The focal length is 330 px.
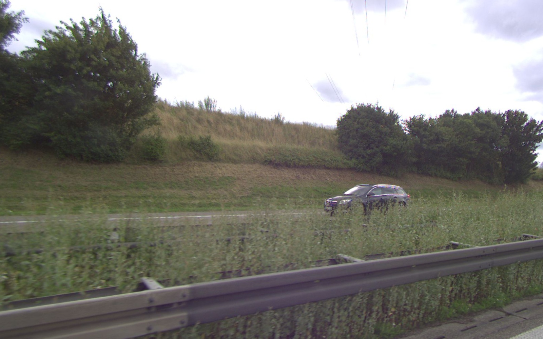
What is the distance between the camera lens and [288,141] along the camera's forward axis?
31.6 meters

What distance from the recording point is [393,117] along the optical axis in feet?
103

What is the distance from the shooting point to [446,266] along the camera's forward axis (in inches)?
152

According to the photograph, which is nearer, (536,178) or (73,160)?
(73,160)

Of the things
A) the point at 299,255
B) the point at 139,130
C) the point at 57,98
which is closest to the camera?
the point at 299,255

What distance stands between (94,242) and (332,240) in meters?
2.96

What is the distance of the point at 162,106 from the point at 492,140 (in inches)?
1474

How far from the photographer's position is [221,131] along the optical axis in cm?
2874

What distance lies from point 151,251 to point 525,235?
582 cm

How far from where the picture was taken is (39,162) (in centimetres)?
1741

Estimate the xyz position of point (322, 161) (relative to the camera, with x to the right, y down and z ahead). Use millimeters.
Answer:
(4205, -602, 27169)

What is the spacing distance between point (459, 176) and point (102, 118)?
113 feet

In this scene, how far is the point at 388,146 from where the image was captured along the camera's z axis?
28.9 metres

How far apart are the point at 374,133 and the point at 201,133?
50.9 feet

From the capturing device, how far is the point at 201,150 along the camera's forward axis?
73.4ft

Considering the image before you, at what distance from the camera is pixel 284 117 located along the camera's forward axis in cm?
3545

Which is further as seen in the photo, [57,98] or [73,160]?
[73,160]

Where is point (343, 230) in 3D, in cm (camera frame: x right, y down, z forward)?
(119, 96, 545)

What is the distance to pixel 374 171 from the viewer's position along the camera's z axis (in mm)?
29641

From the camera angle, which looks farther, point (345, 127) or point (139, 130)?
point (345, 127)

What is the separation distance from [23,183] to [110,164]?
408 centimetres

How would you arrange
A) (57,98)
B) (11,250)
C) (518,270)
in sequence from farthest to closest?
(57,98) → (518,270) → (11,250)

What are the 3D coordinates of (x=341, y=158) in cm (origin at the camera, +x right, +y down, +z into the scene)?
(604, -87, 2867)
